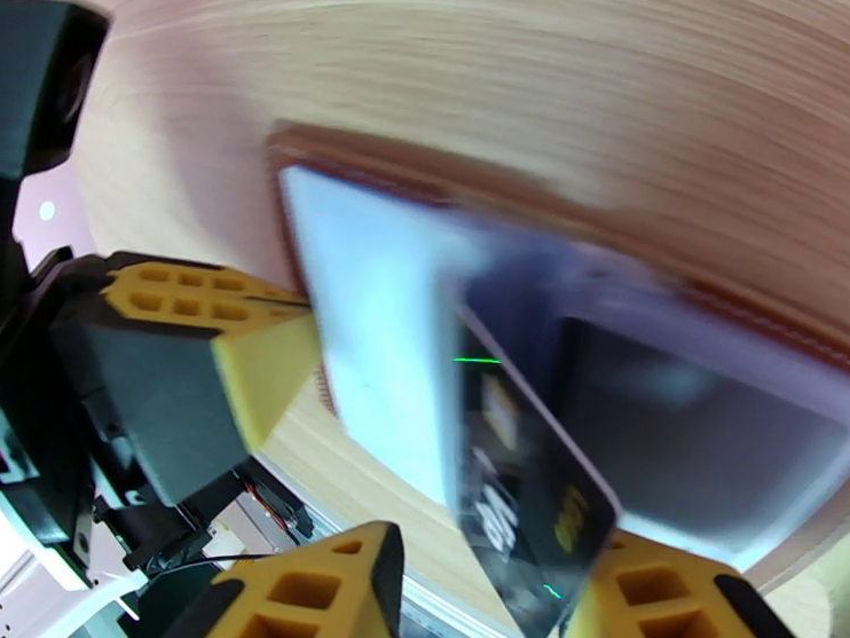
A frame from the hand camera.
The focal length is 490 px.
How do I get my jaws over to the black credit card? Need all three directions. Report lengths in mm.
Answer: 9 mm right, 20 mm up and 8 mm back from the fingertips.
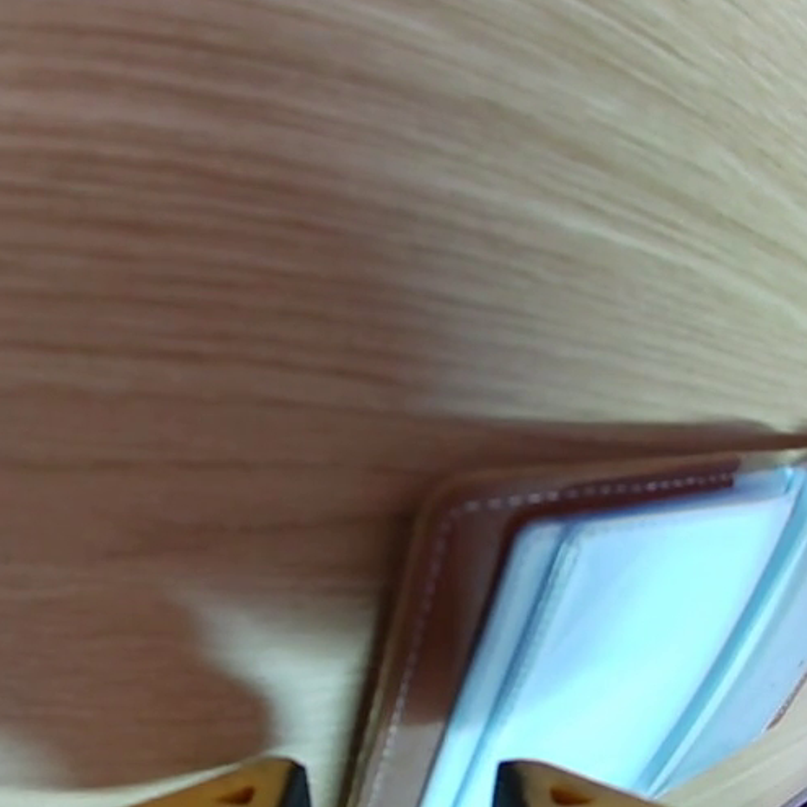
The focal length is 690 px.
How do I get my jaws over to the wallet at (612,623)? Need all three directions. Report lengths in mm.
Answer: 32 mm right, 16 mm up and 17 mm forward from the fingertips.
